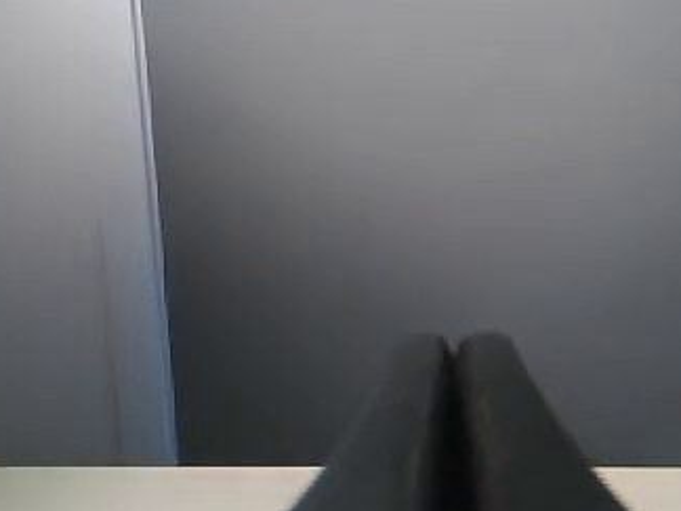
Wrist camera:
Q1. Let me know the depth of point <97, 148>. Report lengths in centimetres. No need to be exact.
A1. 93 centimetres

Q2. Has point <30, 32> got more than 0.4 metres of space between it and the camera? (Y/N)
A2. Y

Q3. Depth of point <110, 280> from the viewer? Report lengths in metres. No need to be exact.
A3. 0.99 metres

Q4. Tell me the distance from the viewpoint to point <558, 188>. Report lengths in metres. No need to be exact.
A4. 0.88 metres

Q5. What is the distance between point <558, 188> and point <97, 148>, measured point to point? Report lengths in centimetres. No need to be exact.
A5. 41 centimetres

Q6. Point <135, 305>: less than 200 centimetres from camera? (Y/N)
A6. Y

